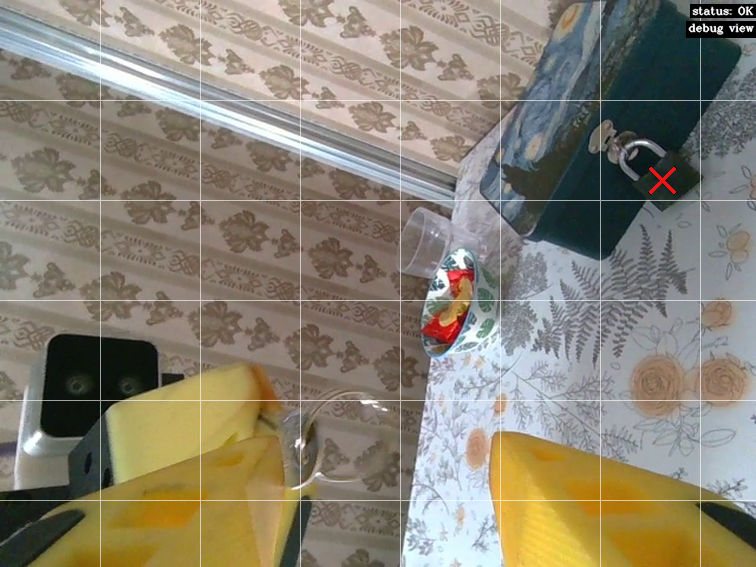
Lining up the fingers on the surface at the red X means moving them 19.0 cm right and 0.5 cm up.
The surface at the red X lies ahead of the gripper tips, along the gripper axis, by 23.7 cm.
